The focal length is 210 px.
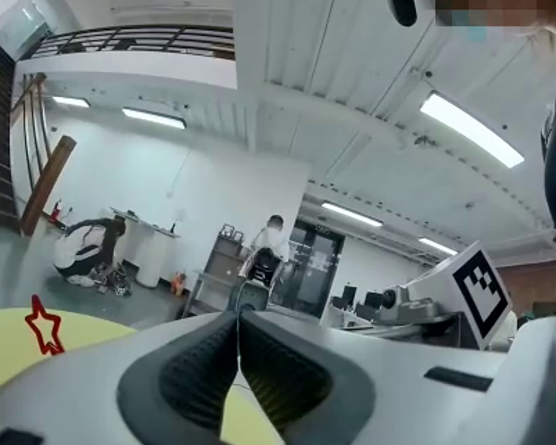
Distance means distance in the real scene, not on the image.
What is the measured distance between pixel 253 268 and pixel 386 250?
508.4 cm

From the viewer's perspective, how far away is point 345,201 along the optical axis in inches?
156.78

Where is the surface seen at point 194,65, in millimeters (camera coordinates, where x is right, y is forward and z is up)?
(-865, 1855, 1773)

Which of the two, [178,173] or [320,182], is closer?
[178,173]

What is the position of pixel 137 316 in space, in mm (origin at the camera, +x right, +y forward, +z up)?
(-1067, 1337, -772)

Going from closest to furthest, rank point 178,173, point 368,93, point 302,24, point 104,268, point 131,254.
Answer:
point 302,24, point 104,268, point 368,93, point 131,254, point 178,173

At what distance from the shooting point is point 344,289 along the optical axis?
16.253 feet

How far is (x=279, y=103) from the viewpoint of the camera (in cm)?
194.7

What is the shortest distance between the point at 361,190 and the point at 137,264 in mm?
3699

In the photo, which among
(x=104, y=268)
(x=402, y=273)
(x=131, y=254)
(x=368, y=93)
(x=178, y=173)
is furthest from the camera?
(x=402, y=273)

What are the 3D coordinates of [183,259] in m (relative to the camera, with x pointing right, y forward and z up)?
(-1.263, 2.620, -0.527)

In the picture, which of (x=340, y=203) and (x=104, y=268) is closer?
(x=104, y=268)

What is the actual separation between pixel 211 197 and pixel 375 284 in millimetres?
4756

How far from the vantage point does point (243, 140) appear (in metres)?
3.109

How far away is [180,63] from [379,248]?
5902mm

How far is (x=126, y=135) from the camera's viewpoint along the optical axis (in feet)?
9.358

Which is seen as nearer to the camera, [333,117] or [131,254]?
[333,117]

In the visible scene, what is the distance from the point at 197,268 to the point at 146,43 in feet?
11.353

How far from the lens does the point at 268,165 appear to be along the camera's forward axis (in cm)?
309.3

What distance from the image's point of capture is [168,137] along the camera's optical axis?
295.5 cm

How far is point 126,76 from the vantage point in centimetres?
181.9

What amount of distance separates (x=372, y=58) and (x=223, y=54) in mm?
1830

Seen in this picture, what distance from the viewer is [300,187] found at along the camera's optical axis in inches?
122.51
